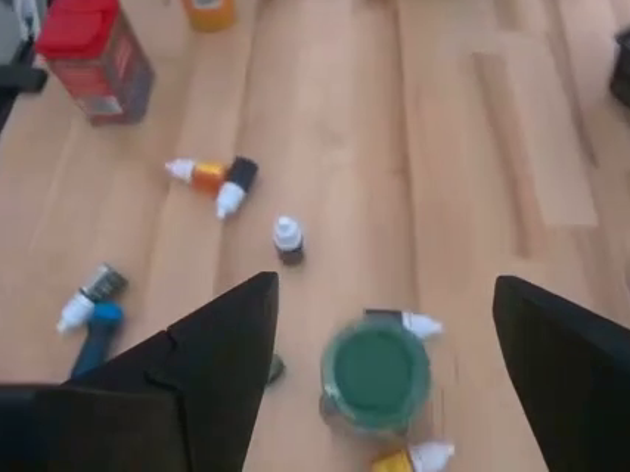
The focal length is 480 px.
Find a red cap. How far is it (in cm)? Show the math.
Position in the image: (83, 12)
Edges: (43, 25), (112, 25)
Apparent size = 112 − 43 = 69 px
True size ≈ 4.8 cm
Distance = focal length × true size / apparent size = 480 × 4.8 / 69 = 33.4 cm
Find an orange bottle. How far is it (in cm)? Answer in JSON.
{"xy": [217, 9], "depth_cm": 42.9}
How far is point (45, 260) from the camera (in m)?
0.34
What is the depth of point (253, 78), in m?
0.42
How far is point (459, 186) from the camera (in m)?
0.36
